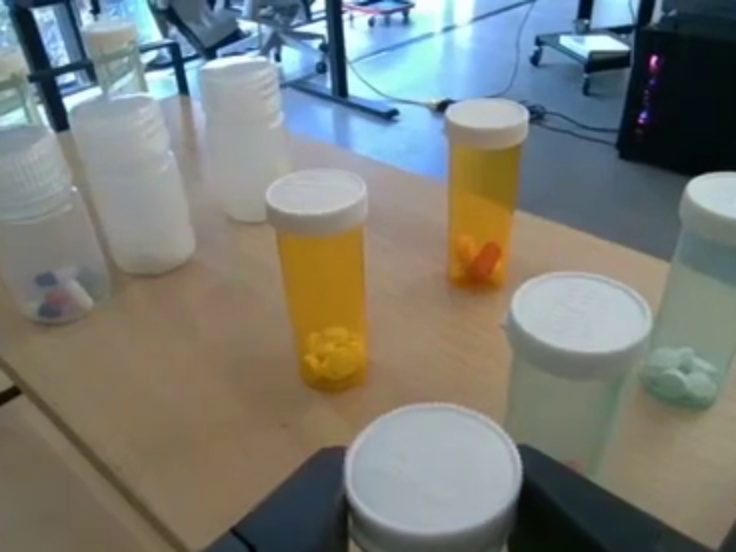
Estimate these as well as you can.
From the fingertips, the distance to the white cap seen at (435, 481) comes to 18 millimeters.
